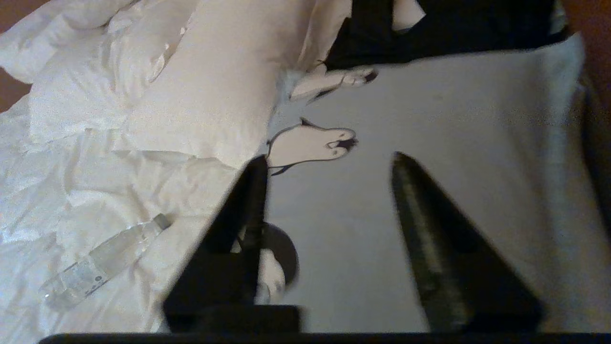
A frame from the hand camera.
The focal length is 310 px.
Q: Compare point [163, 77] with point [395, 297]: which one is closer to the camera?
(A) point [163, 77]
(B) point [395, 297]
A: B
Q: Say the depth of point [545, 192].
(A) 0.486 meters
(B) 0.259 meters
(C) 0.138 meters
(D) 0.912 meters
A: B
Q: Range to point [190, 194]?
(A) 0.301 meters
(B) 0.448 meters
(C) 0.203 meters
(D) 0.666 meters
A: D
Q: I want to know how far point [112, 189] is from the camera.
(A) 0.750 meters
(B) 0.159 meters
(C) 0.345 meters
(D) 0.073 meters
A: A
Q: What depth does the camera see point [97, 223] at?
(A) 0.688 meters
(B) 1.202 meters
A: A
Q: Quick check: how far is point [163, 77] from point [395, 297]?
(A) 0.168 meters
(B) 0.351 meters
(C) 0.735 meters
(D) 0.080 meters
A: C
